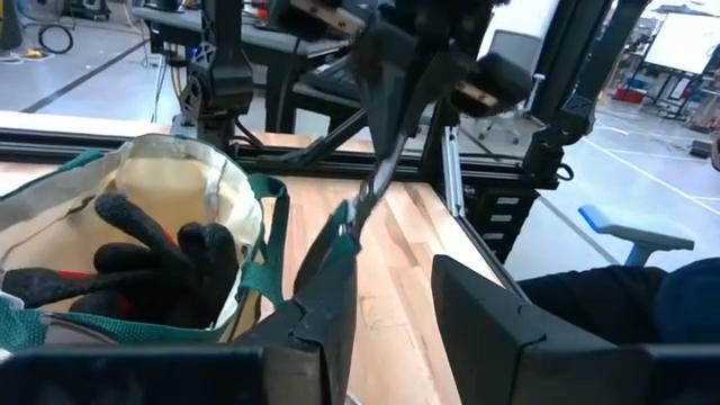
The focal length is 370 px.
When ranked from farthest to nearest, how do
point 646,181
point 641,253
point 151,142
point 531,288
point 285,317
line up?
1. point 646,181
2. point 641,253
3. point 531,288
4. point 151,142
5. point 285,317

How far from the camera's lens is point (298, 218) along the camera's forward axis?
19.24 inches

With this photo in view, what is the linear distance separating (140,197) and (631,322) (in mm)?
736

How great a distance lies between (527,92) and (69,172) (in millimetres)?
300

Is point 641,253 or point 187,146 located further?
point 641,253

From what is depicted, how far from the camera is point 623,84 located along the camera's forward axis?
4.586 m

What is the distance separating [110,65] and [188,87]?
12.751 ft

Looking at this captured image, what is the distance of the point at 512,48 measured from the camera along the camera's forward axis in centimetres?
320.9

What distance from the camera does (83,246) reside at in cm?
21.5

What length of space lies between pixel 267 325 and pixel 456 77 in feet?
0.731

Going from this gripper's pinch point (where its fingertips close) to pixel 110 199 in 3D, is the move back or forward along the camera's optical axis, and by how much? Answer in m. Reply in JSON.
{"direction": "forward", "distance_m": 0.069}

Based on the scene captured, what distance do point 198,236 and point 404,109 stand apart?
5.82 inches

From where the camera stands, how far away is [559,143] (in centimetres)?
66.0

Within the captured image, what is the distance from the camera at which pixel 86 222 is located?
21.6 centimetres

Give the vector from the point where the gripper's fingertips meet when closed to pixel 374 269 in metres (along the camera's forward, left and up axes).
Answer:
(0.317, -0.003, -0.055)

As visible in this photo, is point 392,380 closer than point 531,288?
Yes

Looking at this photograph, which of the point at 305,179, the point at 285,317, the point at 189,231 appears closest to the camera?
the point at 285,317

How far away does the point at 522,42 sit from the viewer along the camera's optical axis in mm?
3169

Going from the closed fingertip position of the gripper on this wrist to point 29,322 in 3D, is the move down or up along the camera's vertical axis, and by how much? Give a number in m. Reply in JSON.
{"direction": "down", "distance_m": 0.026}

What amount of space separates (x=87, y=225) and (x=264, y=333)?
216mm

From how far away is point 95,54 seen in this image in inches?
145.46

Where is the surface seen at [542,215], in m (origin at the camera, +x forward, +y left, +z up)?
(2.271, -1.125, -0.060)

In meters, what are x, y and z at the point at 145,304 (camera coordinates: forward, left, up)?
(0.203, 0.122, -0.055)

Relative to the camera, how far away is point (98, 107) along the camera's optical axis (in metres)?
2.645

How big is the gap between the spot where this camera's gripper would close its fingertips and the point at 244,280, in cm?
10.5

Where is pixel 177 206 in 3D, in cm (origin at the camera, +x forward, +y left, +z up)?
(24.1, 12.4, 0.0)

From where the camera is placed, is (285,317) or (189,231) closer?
(285,317)
